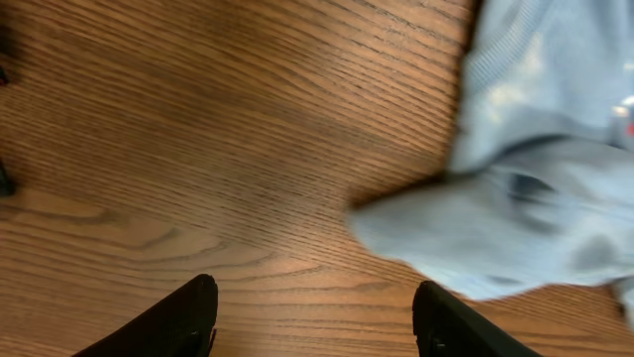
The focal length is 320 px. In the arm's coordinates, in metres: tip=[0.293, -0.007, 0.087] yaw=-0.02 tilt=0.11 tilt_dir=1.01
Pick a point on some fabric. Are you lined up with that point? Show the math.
Fabric: pixel (518, 228)
Where the gripper would land: (307, 178)
Error right in the picture ~ 0.136 m
Error up in the picture ~ -0.036 m
Picture right, in the arm's axes = (cos(yaw), sin(yaw)) = (cos(-0.02), sin(-0.02)) = (1.000, -0.020)
Picture up, in the arm's axes = (-sin(yaw), cos(yaw)) = (0.020, 1.000)
Move = error right * picture right + error up * picture up = 0.136 * (1.000, -0.020) + (-0.036) * (0.020, 1.000) = (0.135, -0.039) m
Goal = tip + move = (0.293, -0.007) + (0.135, -0.039) = (0.428, -0.046) m
Length of the move = sqrt(0.135**2 + (-0.039)**2) = 0.141 m
Lined up (within 0.02 m)? 0.141 >= 0.02, so no
